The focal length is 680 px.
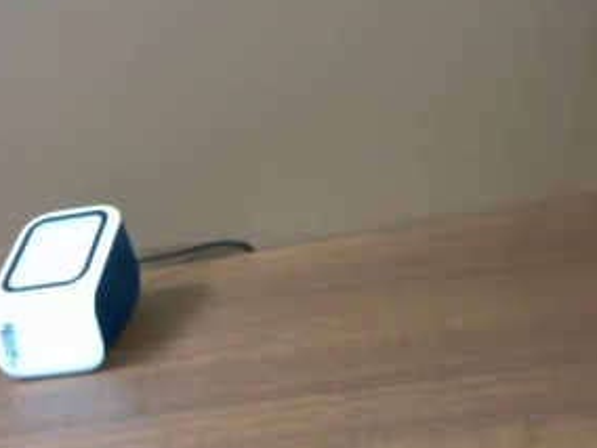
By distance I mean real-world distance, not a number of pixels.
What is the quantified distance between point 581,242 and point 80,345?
38.9 cm

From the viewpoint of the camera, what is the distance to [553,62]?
1.834 feet

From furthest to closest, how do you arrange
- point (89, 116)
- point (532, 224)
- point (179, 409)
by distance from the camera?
point (89, 116) > point (532, 224) > point (179, 409)

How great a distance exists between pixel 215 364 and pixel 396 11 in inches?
12.28

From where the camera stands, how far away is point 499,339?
433 millimetres

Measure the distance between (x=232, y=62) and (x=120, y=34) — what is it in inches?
3.67

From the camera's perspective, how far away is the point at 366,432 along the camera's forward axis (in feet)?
1.252

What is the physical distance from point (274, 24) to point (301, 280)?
21.2 cm

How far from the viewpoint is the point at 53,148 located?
2.070ft

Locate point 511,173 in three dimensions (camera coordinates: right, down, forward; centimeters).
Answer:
(19.3, -4.5, 60.2)

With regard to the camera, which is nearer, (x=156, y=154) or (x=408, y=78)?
(x=408, y=78)

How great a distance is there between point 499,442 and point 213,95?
0.380 metres

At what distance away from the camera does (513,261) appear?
1.707 feet

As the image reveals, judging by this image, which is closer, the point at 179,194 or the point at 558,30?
the point at 558,30

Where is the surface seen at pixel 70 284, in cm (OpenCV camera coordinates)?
(-16.5, 4.5, 51.0)

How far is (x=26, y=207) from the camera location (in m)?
0.658

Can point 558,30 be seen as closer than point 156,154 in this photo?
Yes

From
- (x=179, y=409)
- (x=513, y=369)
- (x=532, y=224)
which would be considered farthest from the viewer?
(x=532, y=224)

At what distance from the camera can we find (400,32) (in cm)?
56.1

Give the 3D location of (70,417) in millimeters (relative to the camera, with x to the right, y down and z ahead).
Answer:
(-152, 130, 465)

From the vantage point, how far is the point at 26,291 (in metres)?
0.517

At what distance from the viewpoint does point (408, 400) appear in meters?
0.398

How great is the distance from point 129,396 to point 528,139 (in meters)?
0.389
